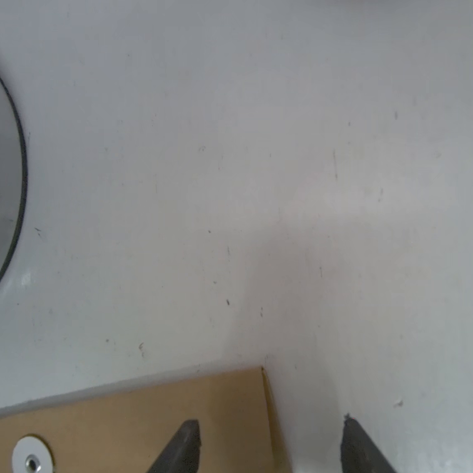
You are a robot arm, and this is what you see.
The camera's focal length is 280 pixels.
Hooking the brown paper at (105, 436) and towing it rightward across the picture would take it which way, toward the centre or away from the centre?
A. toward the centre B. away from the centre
A
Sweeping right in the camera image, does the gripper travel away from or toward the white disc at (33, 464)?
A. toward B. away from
B
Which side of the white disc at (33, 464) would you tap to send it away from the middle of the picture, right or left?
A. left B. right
B
